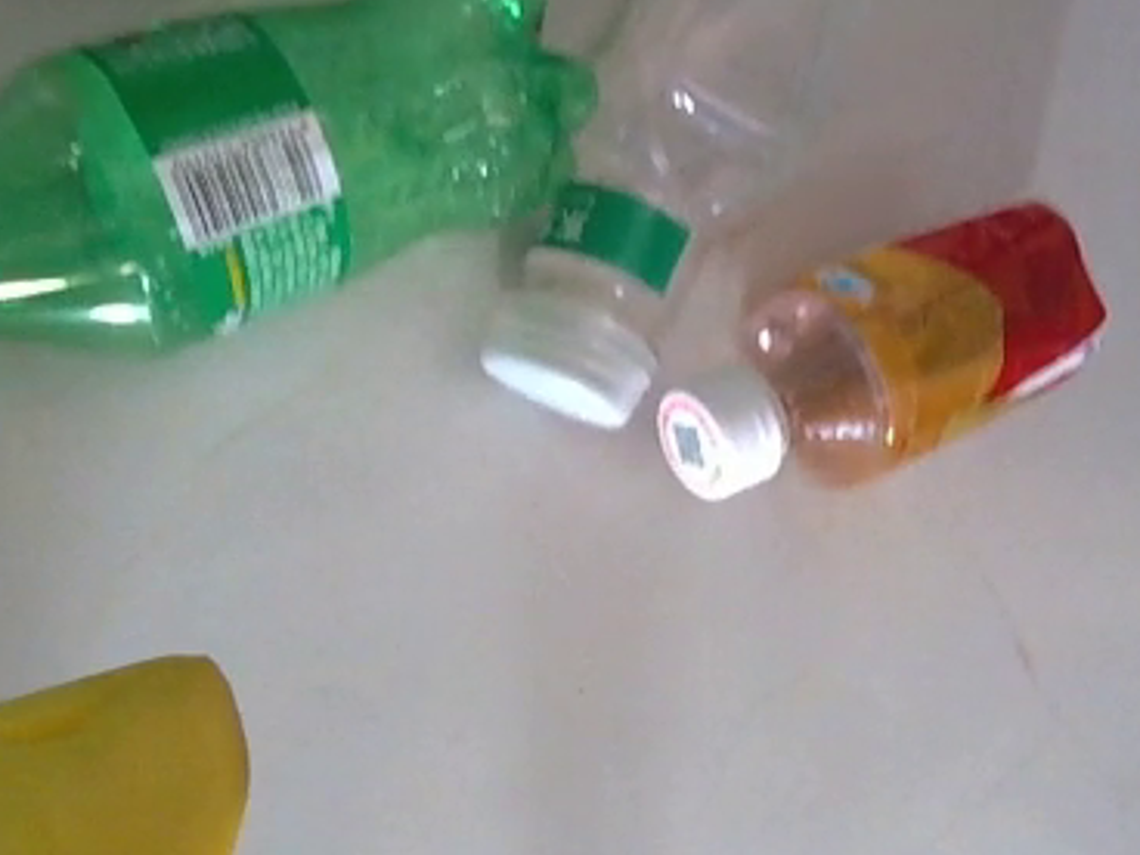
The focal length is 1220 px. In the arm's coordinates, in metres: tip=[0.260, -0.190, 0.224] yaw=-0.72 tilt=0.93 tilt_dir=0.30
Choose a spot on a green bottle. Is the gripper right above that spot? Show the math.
Green bottle: at (171, 181)
Where the gripper would land: (215, 673)
Offset right in the picture ≈ -0.029 m
Offset up in the picture ≈ 0.085 m
Picture right, in the arm's axes = (cos(yaw), sin(yaw)) = (cos(-0.72), sin(-0.72)) = (0.752, -0.659)
Picture up, in the arm's axes = (-sin(yaw), cos(yaw)) = (0.659, 0.752)
Move = offset right × picture right + offset up × picture up = -0.029 × (0.752, -0.659) + 0.085 × (0.659, 0.752) = (0.034, 0.083) m
New position = tip + move = (0.260, -0.190) + (0.034, 0.083) = (0.294, -0.107) m
Length of the move = √(0.034² + 0.083²) = 0.090 m
Lined up (within 0.02 m)? 0.090 ≥ 0.02, so no
